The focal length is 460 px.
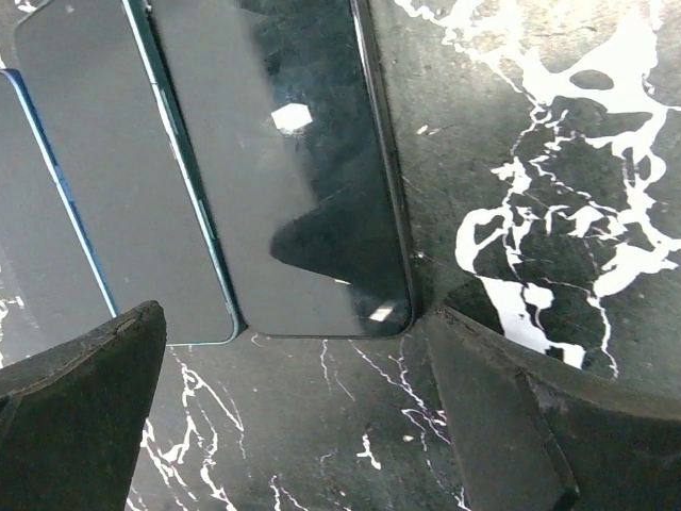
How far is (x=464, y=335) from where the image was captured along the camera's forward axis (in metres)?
0.120

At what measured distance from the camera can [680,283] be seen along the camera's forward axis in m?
0.125

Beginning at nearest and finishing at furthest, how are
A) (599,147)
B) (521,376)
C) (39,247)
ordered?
(521,376)
(599,147)
(39,247)

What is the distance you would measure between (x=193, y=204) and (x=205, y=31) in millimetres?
61

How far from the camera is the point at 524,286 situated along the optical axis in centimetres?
14.0

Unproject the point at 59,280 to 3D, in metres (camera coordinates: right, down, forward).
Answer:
(-0.145, 0.013, 0.224)

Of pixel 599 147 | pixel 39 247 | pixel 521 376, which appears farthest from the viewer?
pixel 39 247

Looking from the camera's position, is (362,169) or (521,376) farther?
(362,169)

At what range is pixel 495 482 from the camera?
101 millimetres

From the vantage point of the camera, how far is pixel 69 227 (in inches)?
8.04

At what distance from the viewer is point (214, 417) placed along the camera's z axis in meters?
0.215

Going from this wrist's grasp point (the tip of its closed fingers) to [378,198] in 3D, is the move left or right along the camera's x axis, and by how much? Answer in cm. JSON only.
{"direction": "right", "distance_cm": 2.7}

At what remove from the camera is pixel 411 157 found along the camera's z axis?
0.141 metres

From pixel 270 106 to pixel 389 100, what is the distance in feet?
0.135

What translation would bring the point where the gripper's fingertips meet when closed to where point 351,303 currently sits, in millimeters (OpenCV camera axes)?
(19, -2, 16)

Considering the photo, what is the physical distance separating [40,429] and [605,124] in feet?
0.462

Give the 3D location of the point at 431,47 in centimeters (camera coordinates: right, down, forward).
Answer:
(2.5, -5.7, 13.0)

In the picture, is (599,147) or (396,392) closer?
(599,147)

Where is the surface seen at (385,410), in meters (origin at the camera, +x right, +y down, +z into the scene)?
(0.017, 0.058, 0.174)

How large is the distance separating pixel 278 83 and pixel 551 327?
114 millimetres

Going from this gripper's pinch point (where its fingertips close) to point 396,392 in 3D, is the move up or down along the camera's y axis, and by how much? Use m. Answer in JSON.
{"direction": "down", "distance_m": 0.031}

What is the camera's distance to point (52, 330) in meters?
0.242

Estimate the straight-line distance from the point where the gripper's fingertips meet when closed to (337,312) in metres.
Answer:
0.024

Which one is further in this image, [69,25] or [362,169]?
[69,25]

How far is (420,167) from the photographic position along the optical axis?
0.463 ft

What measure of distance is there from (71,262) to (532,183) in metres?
0.203

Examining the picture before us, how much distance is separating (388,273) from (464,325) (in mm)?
37
